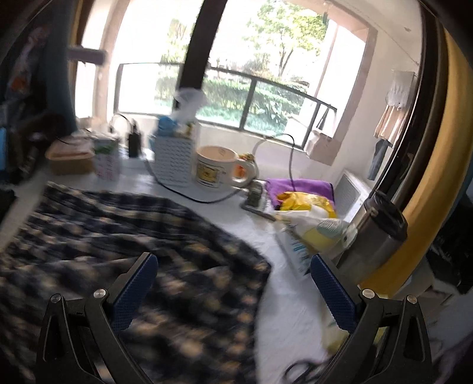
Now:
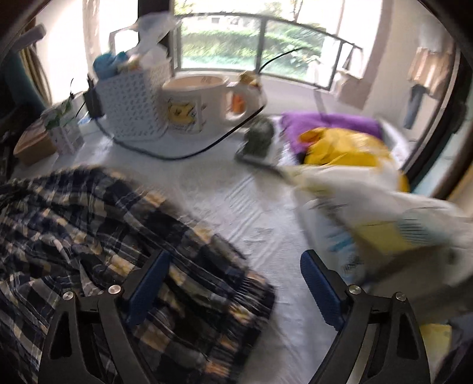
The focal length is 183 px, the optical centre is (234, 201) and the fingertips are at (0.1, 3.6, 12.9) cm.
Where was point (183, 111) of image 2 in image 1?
[211, 174]
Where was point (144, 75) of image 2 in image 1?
[190, 144]
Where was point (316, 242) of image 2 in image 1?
[286, 248]
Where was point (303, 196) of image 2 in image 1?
[279, 226]
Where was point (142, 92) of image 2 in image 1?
[186, 154]
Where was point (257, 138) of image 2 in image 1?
[254, 196]
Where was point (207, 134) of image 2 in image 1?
[221, 189]
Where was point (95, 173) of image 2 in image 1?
[168, 201]
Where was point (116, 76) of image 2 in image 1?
[171, 137]
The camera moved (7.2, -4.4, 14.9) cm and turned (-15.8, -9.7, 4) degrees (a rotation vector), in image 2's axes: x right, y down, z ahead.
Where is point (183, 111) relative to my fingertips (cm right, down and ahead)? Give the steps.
Match in image 1: (211, 174)
Lens distortion: too large to triangulate
Depth by eye ≈ 20.8 cm
Right of the camera ≈ -6.6 cm
Down from the camera ≈ -11.5 cm
Offset = (right, down, depth) − fingertips = (-6.6, -11.5, 20.8) − (0.1, 3.6, 12.9) = (-6.7, -15.1, 7.9) cm
Would closing now pinch that exact spot? no
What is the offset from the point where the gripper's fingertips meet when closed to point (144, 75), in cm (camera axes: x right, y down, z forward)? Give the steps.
Match in image 1: (190, 144)
Lens distortion: too large to triangulate
Depth by eye ≈ 17.0 cm
Right of the camera ≈ -11.5 cm
Down from the camera ≈ -16.1 cm
Offset = (right, down, depth) − fingertips = (-11.5, -16.1, 17.0) − (0.1, 3.6, 12.9) = (-11.6, -19.7, 4.1) cm
Would closing now pinch that exact spot? no
